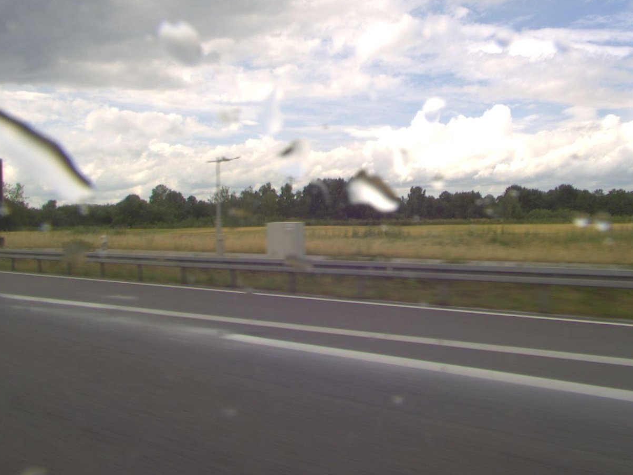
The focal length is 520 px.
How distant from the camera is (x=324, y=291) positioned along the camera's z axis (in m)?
12.8

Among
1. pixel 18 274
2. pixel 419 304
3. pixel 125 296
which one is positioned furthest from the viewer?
pixel 18 274

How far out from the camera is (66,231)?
6569 cm

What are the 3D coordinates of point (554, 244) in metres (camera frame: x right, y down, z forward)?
(15.18, 0.42, 31.85)

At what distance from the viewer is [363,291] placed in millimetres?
12280

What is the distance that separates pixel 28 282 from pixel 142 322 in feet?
28.2

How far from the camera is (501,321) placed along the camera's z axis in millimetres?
8301

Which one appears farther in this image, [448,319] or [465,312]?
[465,312]

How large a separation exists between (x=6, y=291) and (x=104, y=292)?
8.95 ft

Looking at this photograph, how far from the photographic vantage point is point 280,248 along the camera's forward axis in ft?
58.1

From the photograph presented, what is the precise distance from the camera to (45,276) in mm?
17682

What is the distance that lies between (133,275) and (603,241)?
2829 centimetres

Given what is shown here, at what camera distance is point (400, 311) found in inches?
375

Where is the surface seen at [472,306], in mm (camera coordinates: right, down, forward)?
(3179, 1351, 10313)

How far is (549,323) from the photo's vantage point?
803 cm

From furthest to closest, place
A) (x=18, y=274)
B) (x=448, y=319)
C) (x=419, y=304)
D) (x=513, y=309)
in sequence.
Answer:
1. (x=18, y=274)
2. (x=419, y=304)
3. (x=513, y=309)
4. (x=448, y=319)

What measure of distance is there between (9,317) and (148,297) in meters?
2.86

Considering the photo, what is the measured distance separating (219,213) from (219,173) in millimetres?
1459

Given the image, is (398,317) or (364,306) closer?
(398,317)

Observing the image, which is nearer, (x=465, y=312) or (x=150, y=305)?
(x=465, y=312)

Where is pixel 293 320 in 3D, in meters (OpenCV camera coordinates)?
(-0.36, 1.30, 8.51)

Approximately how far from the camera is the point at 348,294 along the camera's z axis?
1172 centimetres

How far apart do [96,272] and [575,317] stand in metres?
16.0
